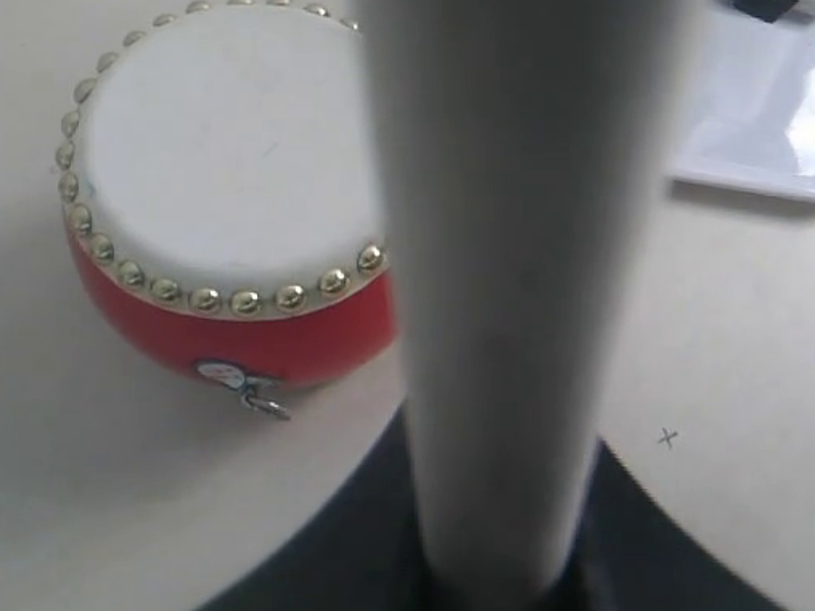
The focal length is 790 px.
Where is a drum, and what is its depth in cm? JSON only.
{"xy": [221, 193], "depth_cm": 25.3}
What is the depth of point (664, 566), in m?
0.073
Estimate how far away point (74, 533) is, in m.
0.302
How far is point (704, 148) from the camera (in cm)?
41.4
